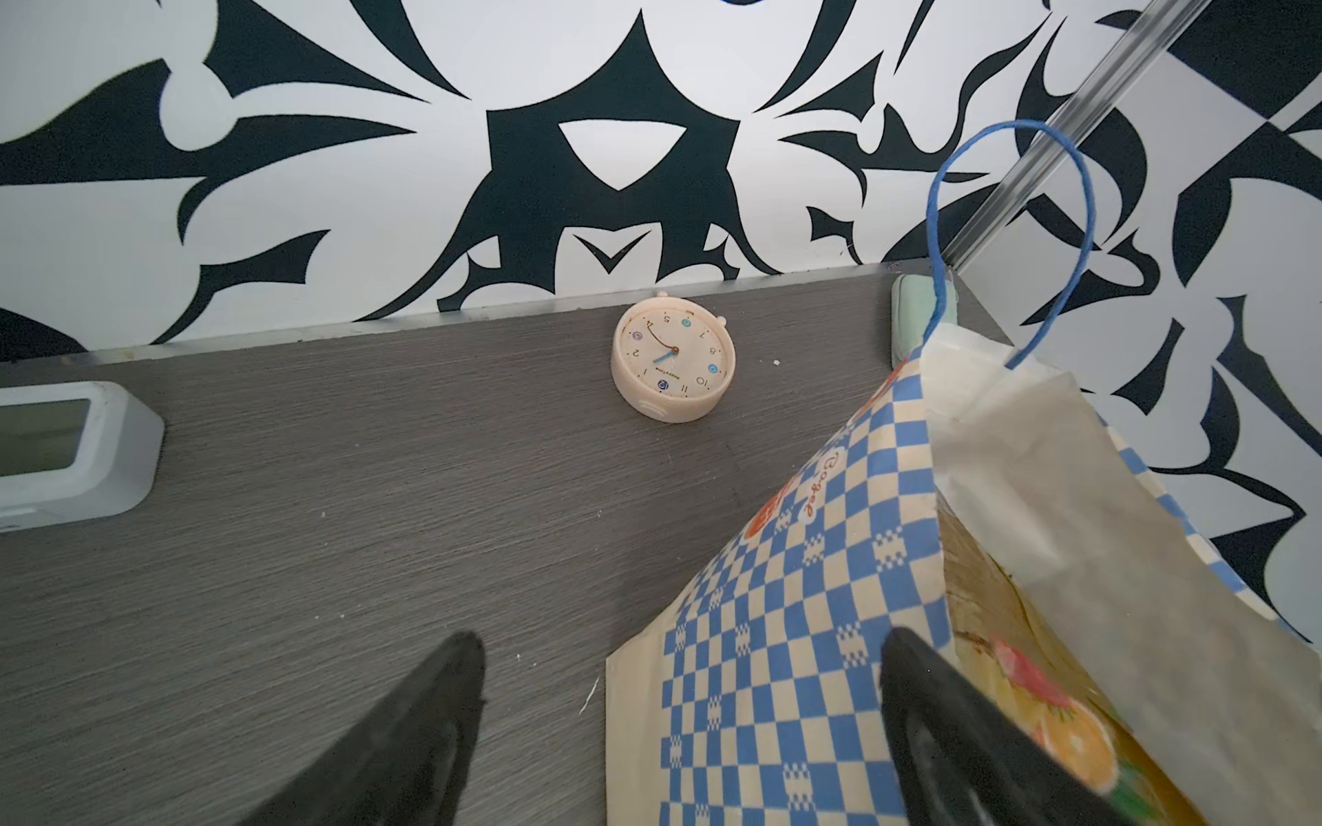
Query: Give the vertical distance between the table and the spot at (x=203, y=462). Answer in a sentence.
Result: It's 0.000 metres up.
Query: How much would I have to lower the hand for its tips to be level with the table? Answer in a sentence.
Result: The drop is 0.280 metres.
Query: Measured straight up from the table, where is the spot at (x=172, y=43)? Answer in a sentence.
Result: Its height is 0.198 metres.
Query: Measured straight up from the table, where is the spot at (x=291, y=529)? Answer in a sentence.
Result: It's 0.000 metres up.
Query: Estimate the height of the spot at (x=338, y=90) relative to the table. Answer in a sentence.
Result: It's 0.178 metres up.
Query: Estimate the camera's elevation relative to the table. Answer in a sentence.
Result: The camera is at 0.383 metres.
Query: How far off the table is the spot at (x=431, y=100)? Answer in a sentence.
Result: Its height is 0.175 metres.
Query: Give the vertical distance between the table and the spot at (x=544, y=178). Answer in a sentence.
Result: It's 0.117 metres up.
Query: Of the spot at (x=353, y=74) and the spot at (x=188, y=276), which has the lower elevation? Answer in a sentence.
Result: The spot at (x=188, y=276) is lower.
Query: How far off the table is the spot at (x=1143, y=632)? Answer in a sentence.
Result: Its height is 0.196 metres.
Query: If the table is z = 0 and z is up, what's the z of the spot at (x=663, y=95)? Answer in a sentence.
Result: Its height is 0.188 metres.
